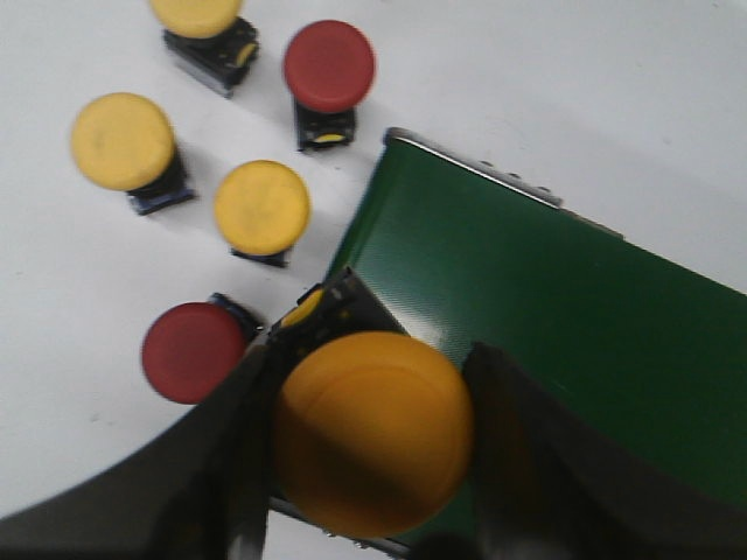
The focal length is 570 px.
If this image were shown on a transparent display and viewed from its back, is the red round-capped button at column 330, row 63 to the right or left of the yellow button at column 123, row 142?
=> left
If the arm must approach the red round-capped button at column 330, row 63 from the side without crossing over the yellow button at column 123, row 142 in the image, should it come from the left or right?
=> right
